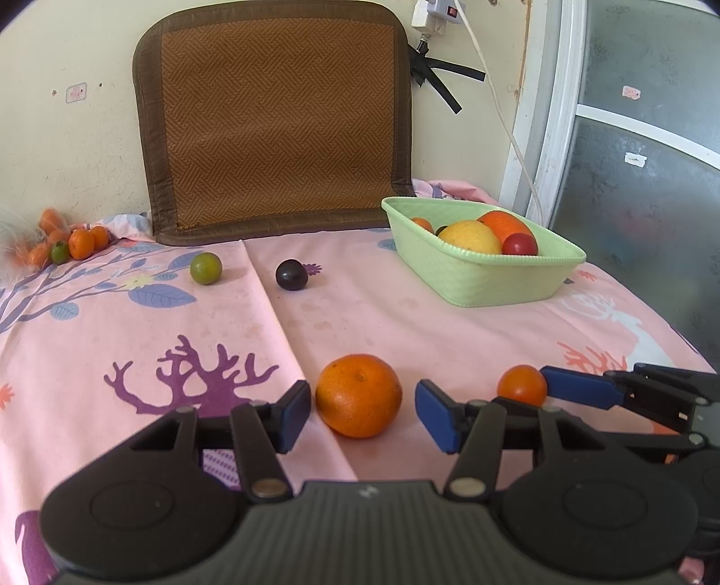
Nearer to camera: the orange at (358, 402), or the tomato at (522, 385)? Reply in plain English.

Between the orange at (358, 402) and the tomato at (522, 385), the one more in the foreground is the orange.

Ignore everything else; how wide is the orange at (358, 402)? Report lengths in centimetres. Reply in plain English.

The true width of the orange at (358, 402) is 3.9 centimetres.

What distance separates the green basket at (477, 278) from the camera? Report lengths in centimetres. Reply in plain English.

From the viewpoint of this photo, the green basket at (477, 278) is 23.7 centimetres away.

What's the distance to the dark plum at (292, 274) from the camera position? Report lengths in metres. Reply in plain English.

The z-distance from the camera to the dark plum at (292, 274) is 0.250 metres.

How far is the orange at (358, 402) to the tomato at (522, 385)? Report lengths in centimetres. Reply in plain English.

A string stretched from the orange at (358, 402) to the tomato at (522, 385) would measure 8.9 centimetres.

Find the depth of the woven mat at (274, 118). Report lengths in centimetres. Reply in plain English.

Measured from the camera, the woven mat at (274, 118) is 37.0 centimetres away.

